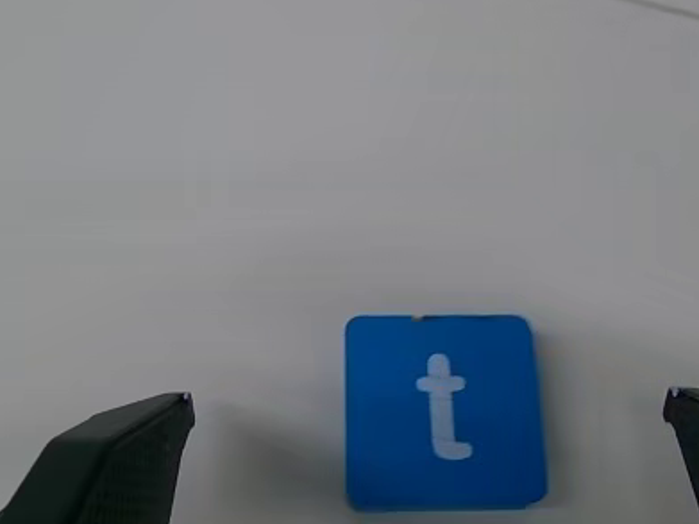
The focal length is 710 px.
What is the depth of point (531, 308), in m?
0.131
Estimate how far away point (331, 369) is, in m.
0.126
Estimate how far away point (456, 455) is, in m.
0.111
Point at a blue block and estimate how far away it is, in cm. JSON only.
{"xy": [442, 390], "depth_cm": 11.5}
